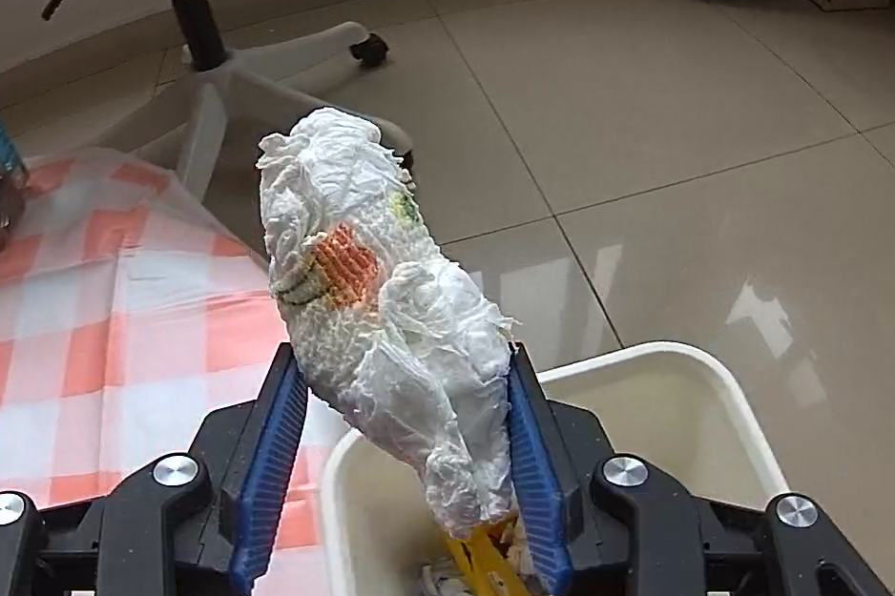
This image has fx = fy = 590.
**Is the white tissue less wide than 50 millimeters? (yes/no)**
Yes

**Which side of the image would the white tissue move toward on its way to the white plastic bin at (667, 404), the left or the right?**
right

**The white tissue stays put while the white plastic bin at (667, 404) is moved to it. Is that move closer to the camera or farther from the camera?**
closer

